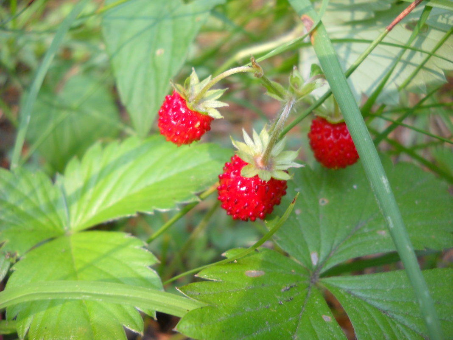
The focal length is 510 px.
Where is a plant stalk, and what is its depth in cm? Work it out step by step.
Pixel: (277, 130)
Edge pixels: (262, 163), (292, 96)
Apparent span = sqrt((292 - 262)**2 + (163 - 96)**2) = 73 px
True span ~ 1.2 cm
Depth = focal length * true span / apparent span = 510 * 1.2 / 73 = 8.4 cm
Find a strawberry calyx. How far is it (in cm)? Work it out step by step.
Pixel: (261, 162)
Edge pixels: (231, 141), (301, 166)
Apparent span = sqrt((301 - 231)**2 + (166 - 141)**2) = 74 px
True span ~ 1.2 cm
Depth = focal length * true span / apparent span = 510 * 1.2 / 74 = 8.3 cm
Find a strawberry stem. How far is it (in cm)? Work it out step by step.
Pixel: (225, 75)
Edge pixels: (190, 101), (256, 64)
Apparent span = sqrt((256 - 190)**2 + (101 - 64)**2) = 76 px
True span ~ 1.2 cm
Depth = focal length * true span / apparent span = 510 * 1.2 / 76 = 8.1 cm
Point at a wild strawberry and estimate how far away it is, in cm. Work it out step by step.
Pixel: (255, 178)
Edge pixels: (234, 218), (282, 139)
Apparent span = sqrt((282 - 234)**2 + (218 - 139)**2) = 92 px
True span ~ 1.5 cm
Depth = focal length * true span / apparent span = 510 * 1.5 / 92 = 8.3 cm
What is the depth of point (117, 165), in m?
0.11
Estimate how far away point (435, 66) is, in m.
0.10
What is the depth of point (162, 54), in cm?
10.5
